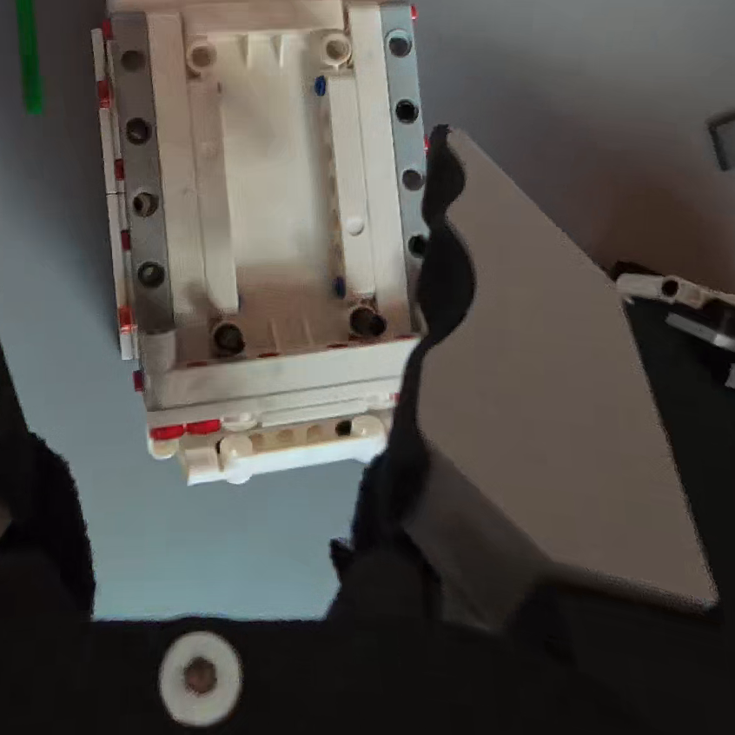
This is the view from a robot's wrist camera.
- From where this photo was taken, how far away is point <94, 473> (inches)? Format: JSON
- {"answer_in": 8.2}
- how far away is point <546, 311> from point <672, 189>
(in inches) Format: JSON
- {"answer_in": 7.7}
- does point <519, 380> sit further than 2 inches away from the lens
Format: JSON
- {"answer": true}
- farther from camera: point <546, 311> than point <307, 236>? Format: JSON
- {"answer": false}
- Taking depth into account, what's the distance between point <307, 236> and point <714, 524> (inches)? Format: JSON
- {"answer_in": 4.3}
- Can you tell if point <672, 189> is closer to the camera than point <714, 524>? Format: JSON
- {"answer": false}
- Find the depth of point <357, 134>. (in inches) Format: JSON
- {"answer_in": 6.3}
